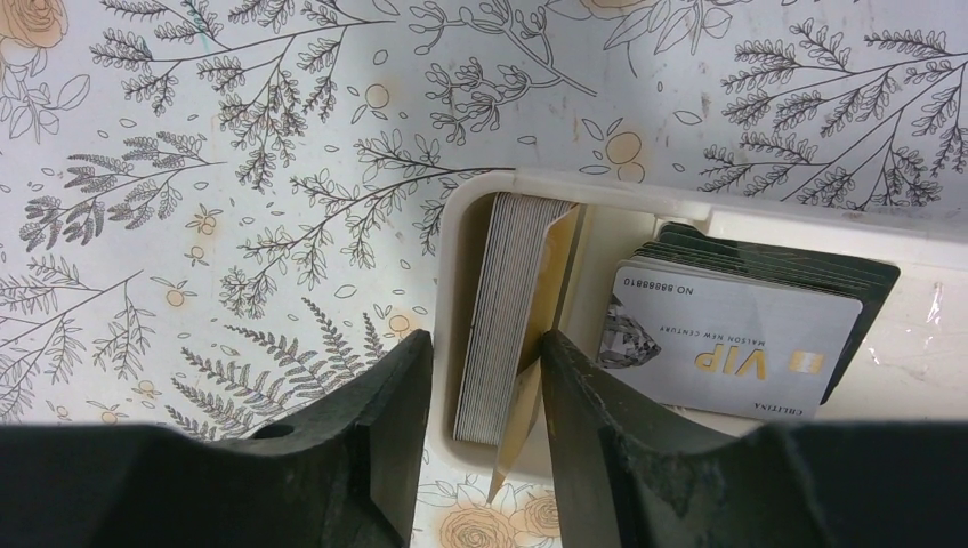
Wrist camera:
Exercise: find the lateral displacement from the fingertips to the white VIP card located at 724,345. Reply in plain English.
0.086 m to the right to line up with the white VIP card located at 724,345.
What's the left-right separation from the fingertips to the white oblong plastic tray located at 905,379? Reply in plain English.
Should be 0.168 m to the right.
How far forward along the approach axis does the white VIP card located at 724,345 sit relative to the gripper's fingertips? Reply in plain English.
0.014 m or so.
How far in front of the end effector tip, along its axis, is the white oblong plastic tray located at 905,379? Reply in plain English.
It's 0.013 m.
